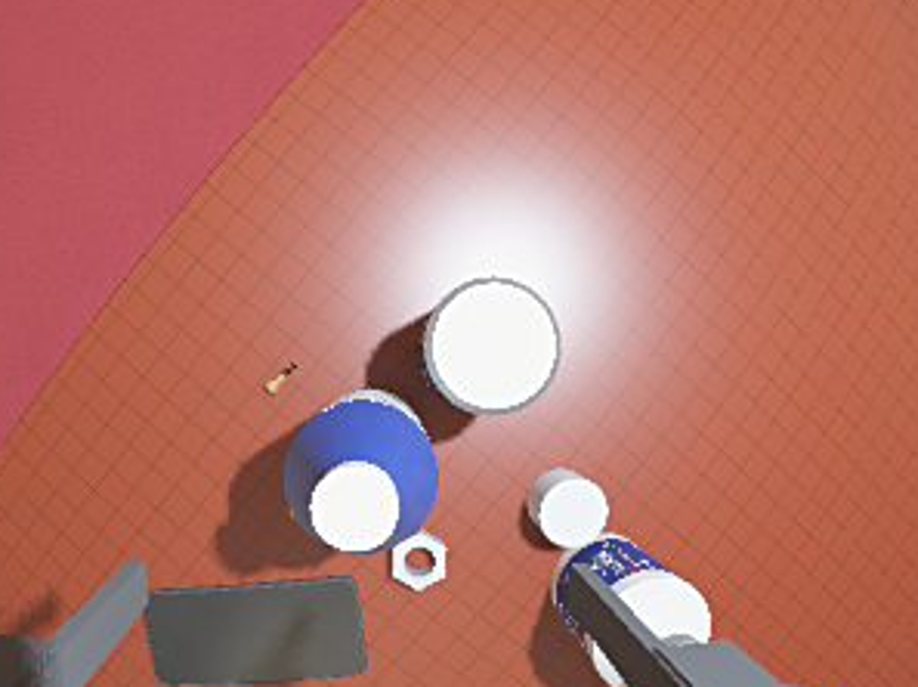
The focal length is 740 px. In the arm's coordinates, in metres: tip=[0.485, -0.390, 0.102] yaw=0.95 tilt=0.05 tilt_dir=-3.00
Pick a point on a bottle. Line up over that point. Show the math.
Bottle: at (357, 487)
Where the gripper would land: (367, 512)
Offset right in the picture: about -0.004 m
Offset up in the picture: about 0.008 m
Picture right, in the arm's axes = (cos(yaw), sin(yaw)) = (cos(0.95), sin(0.95)) = (0.582, 0.813)
Picture up, in the arm's axes = (-sin(yaw), cos(yaw)) = (-0.813, 0.582)
Move = offset right * picture right + offset up * picture up = -0.004 * (0.582, 0.813) + 0.008 * (-0.813, 0.582) = (-0.009, 0.001) m
Target = tip + move = (0.485, -0.390) + (-0.009, 0.001) = (0.476, -0.389) m
Length of the move = sqrt((-0.009)^2 + 0.001^2) = 0.009 m
Already lined up (within 0.02 m)? 0.009 < 0.02, so yes
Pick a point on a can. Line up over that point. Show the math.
Can: at (489, 345)
Where the gripper would land: (367, 512)
Offset right in the picture: about 0.054 m
Offset up in the picture: about 0.059 m
Picture right, in the arm's axes = (cos(yaw), sin(yaw)) = (cos(0.95), sin(0.95)) = (0.582, 0.813)
Picture up, in the arm's axes = (-sin(yaw), cos(yaw)) = (-0.813, 0.582)
Move = offset right * picture right + offset up * picture up = 0.054 * (0.582, 0.813) + 0.059 * (-0.813, 0.582) = (-0.017, 0.078) m
Target = tip + move = (0.485, -0.390) + (-0.017, 0.078) = (0.468, -0.312) m
Length of the move = sqrt((-0.017)^2 + 0.078^2) = 0.080 m
Already lined up (within 0.02 m)? 0.080 >= 0.02, so no
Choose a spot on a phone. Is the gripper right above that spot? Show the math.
Phone: at (258, 632)
Where the gripper would land: (367, 512)
Offset right in the picture: about -0.075 m
Offset up in the picture: about -0.127 m
Picture right, in the arm's axes = (cos(yaw), sin(yaw)) = (cos(0.95), sin(0.95)) = (0.582, 0.813)
Picture up, in the arm's axes = (-sin(yaw), cos(yaw)) = (-0.813, 0.582)
Move = offset right * picture right + offset up * picture up = -0.075 * (0.582, 0.813) + (-0.127) * (-0.813, 0.582) = (0.060, -0.135) m
Target = tip + move = (0.485, -0.390) + (0.060, -0.135) = (0.545, -0.525) m
Length of the move = sqrt(0.060^2 + (-0.135)^2) = 0.148 m
Lined up (within 0.02 m)? 0.148 >= 0.02, so no
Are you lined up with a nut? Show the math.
Nut: at (431, 570)
Where the gripper would land: (367, 512)
Offset right in the picture: about 0.035 m
Offset up in the picture: about -0.080 m
Picture right, in the arm's axes = (cos(yaw), sin(yaw)) = (cos(0.95), sin(0.95)) = (0.582, 0.813)
Picture up, in the arm's axes = (-sin(yaw), cos(yaw)) = (-0.813, 0.582)
Move = offset right * picture right + offset up * picture up = 0.035 * (0.582, 0.813) + (-0.080) * (-0.813, 0.582) = (0.085, -0.018) m
Target = tip + move = (0.485, -0.390) + (0.085, -0.018) = (0.570, -0.408) m
Length of the move = sqrt(0.085^2 + (-0.018)^2) = 0.087 m
Lined up (within 0.02 m)? 0.087 >= 0.02, so no
